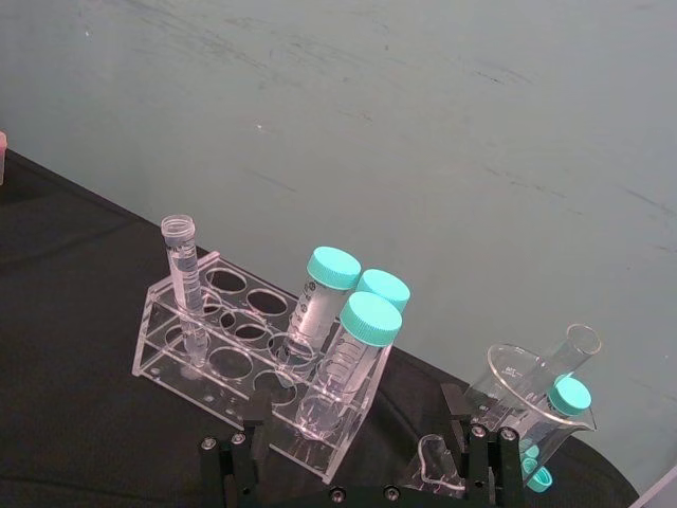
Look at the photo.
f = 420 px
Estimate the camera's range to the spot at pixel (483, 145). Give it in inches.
26.3 inches

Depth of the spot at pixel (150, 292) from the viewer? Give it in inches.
10.2 inches

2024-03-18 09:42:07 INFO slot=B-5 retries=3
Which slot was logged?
Slot B-5

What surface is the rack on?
It is on a table with a black covering.

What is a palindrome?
It is a word or phrase that reads the same forwards and backwards.

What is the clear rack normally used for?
Holding tubes upright

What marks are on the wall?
The wall has faint dark scuffs and scratches.

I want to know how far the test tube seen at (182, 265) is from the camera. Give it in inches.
9.8 inches

